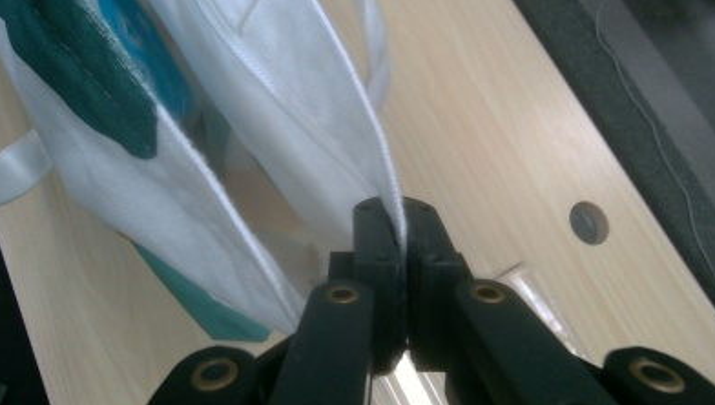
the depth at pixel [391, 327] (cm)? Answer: 7.9cm
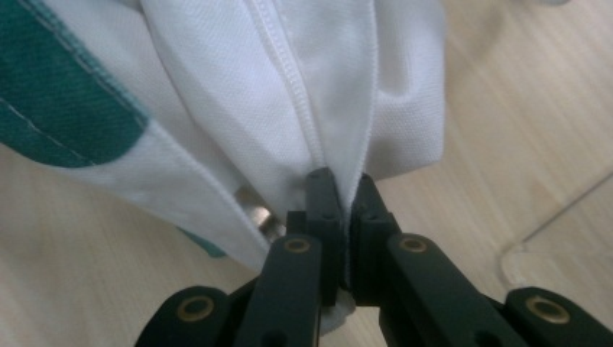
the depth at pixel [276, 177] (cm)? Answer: 11.3cm
